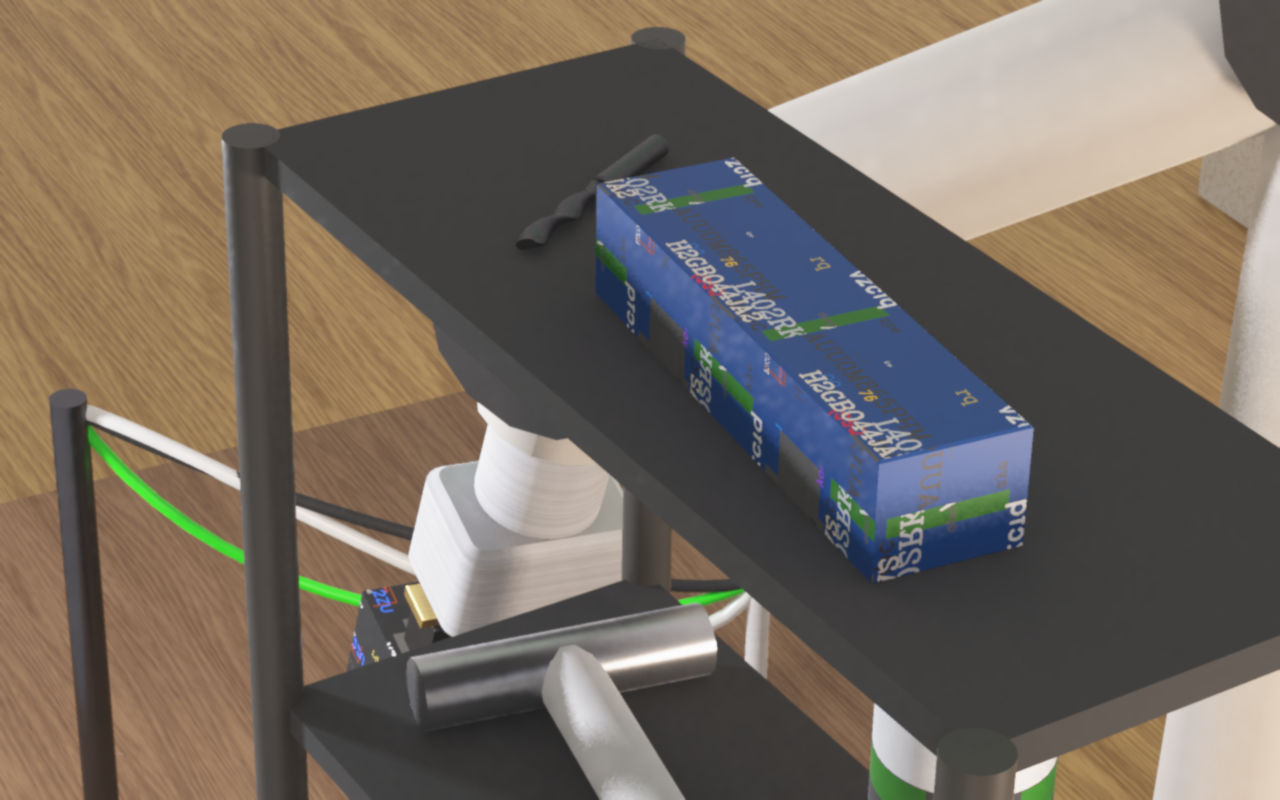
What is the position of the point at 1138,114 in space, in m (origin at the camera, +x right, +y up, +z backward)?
(0.174, 0.100, -1.114)

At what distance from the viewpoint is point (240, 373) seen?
1.089 meters

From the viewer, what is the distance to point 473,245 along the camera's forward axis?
988 millimetres

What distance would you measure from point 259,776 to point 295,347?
2.802 meters

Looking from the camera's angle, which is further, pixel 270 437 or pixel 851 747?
pixel 851 747

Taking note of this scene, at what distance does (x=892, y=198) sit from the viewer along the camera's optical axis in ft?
3.348

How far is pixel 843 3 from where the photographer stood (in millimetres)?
4915

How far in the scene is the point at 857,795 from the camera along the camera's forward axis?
3.674ft

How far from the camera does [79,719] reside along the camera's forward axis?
1.711m

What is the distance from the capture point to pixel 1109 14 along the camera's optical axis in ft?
3.663

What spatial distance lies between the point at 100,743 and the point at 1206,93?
83.5cm

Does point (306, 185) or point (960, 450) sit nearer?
point (960, 450)

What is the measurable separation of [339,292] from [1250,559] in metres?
3.291

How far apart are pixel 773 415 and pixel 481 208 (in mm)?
183

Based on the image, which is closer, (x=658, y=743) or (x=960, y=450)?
(x=960, y=450)

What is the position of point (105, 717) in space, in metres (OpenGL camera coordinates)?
(-0.286, -0.170, -1.711)

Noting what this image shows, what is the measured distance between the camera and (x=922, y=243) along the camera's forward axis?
994mm
